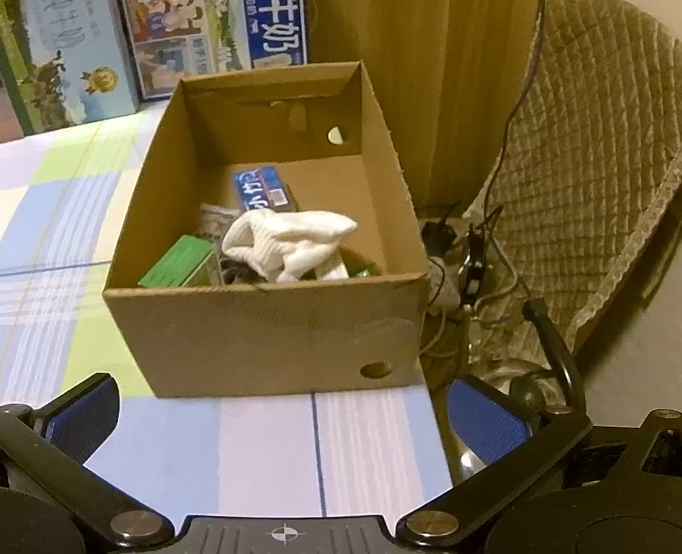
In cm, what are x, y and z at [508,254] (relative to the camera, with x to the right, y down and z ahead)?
(33.5, -4.3, 97.1)

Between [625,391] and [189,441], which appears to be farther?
[625,391]

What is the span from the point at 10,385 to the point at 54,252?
7.26 inches

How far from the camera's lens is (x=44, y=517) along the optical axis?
0.05 meters

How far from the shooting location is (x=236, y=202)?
57.0 centimetres

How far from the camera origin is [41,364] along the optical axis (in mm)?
413

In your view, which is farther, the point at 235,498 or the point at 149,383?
the point at 149,383

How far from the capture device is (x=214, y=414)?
1.274ft

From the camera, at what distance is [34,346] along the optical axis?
1.407ft

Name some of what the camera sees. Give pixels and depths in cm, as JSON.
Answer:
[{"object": "green packet", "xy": [177, 264], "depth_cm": 34.0}, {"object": "blue packet", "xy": [264, 188], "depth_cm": 53.6}, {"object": "white cloth", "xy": [290, 243], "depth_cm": 41.7}, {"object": "quilted chair", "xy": [616, 141], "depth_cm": 65.0}, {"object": "open cardboard box", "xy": [264, 322], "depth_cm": 33.0}]

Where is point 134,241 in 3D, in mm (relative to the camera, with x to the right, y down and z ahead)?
(-160, -27, 369)

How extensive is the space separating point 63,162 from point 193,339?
48.0 centimetres

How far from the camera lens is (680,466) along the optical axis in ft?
0.23

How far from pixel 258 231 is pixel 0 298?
31.9 centimetres

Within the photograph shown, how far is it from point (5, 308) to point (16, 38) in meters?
0.43

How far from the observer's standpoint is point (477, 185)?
114.9 cm

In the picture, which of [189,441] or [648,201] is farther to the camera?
[648,201]

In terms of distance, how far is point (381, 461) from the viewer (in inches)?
14.27
